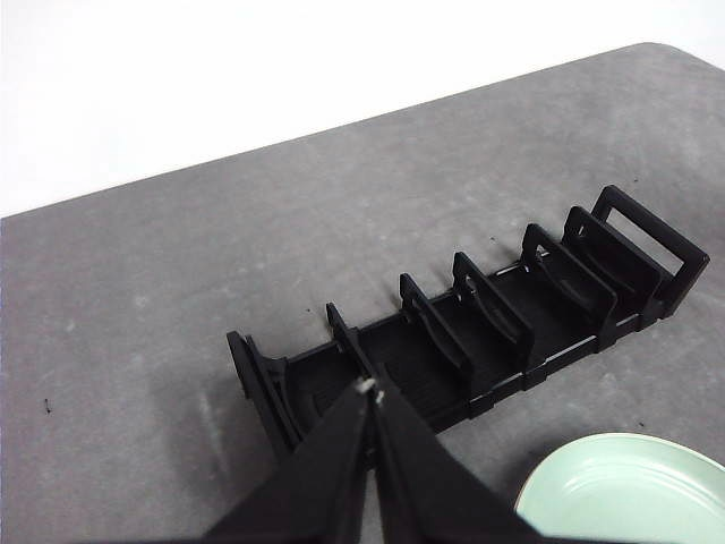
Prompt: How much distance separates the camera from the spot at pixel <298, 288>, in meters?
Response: Roughly 0.525 m.

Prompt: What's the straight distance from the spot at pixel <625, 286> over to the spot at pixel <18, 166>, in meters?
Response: I get 0.645 m.

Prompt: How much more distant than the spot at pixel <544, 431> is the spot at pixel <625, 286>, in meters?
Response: By about 0.064 m.

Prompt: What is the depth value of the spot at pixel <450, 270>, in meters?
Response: It's 0.544 m away.

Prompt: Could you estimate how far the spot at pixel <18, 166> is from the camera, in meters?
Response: The spot at pixel <18, 166> sits about 0.567 m away.

